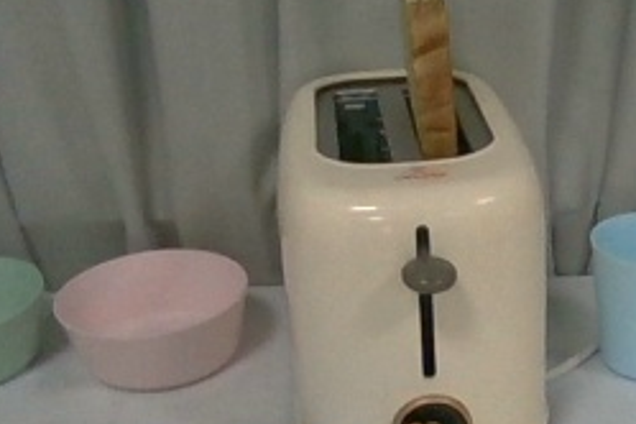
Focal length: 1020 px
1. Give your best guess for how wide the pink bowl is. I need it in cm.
11.1cm.
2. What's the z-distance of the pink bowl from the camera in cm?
68.4cm.
